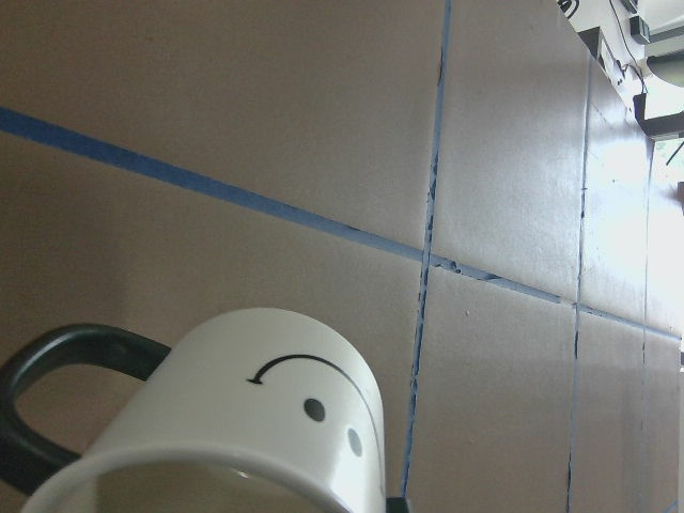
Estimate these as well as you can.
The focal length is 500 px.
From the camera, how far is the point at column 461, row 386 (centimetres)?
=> Approximately 47.7 centimetres.
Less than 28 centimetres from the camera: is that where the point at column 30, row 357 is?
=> yes
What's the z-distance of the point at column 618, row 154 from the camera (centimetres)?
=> Around 86.5 centimetres.
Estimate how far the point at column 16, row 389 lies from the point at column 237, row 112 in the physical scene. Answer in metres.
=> roughly 0.203 metres
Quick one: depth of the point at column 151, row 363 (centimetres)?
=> The camera is 17.2 centimetres from the point at column 151, row 363.
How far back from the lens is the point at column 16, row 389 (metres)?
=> Looks like 0.138 metres.
